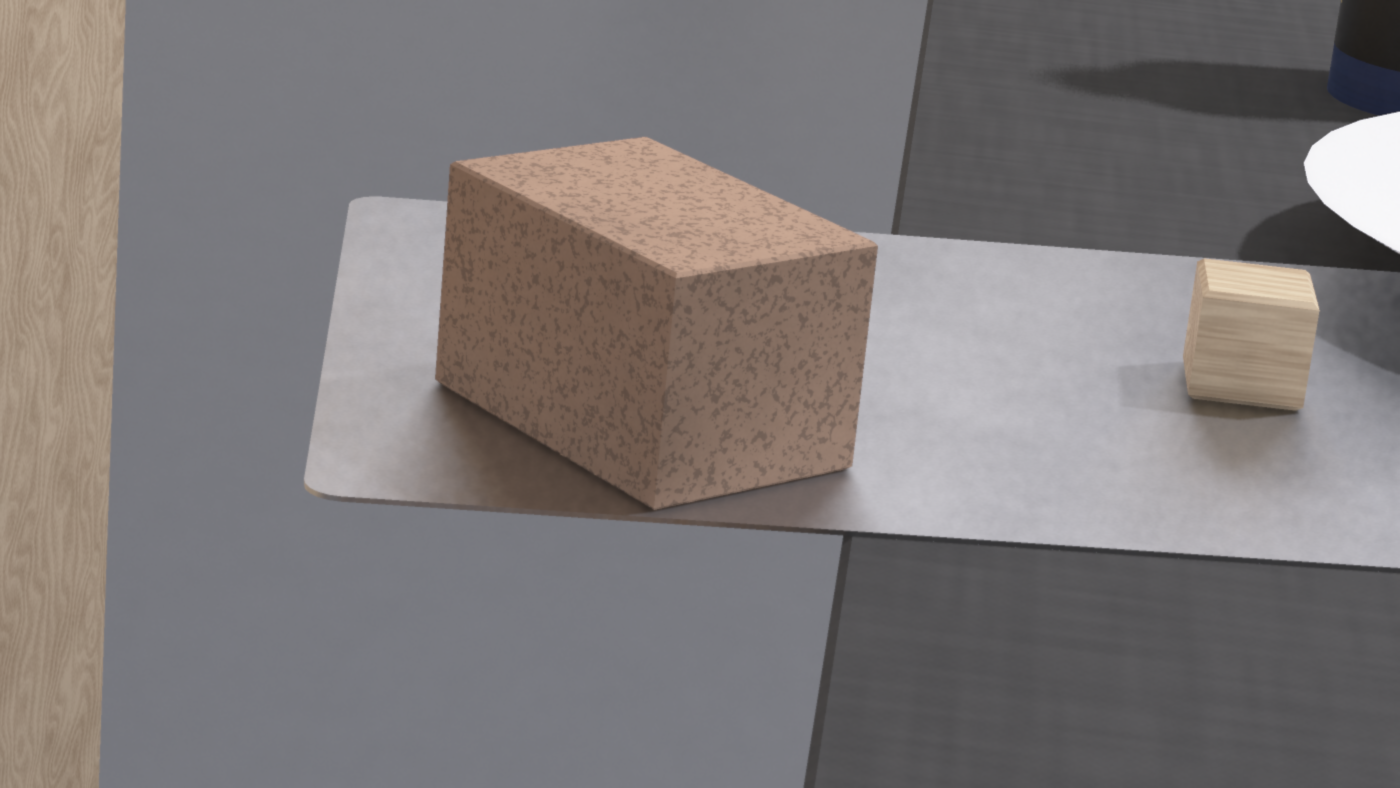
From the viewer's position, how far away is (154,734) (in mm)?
2143

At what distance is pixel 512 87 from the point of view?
3.620 m

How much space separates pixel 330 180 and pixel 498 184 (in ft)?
8.387

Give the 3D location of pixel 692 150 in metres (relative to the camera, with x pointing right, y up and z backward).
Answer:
(-0.008, 0.248, -3.462)

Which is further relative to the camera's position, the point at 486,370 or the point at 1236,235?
the point at 1236,235

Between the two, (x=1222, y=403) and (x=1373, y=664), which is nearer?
(x=1373, y=664)

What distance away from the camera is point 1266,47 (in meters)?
1.117

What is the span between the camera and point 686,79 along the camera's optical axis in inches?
146.25

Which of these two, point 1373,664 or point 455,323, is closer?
point 1373,664

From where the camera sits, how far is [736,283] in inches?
27.08

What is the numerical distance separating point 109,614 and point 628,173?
63.87 inches

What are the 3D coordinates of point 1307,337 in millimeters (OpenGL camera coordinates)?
(139, 13, -780)

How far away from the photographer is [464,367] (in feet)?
2.435

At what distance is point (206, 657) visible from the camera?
225.4cm

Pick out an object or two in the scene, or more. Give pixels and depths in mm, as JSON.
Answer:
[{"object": "box", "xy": [654, 318], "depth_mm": 685}]

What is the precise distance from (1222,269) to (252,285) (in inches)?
87.33

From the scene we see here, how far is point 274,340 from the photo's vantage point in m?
2.830

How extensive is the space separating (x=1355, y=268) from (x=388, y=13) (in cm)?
303.4
